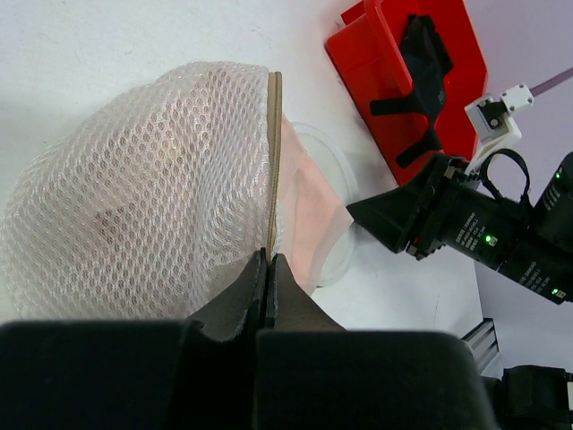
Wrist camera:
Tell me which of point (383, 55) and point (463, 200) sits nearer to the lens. Point (463, 200).
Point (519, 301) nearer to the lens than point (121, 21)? No.
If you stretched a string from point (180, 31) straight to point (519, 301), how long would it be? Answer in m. About 0.771 m.
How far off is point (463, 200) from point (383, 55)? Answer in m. About 0.181 m.
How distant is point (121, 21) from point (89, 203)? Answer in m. About 0.143 m.
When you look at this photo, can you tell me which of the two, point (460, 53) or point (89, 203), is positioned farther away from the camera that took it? Point (460, 53).
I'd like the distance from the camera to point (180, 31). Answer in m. About 0.266 m.
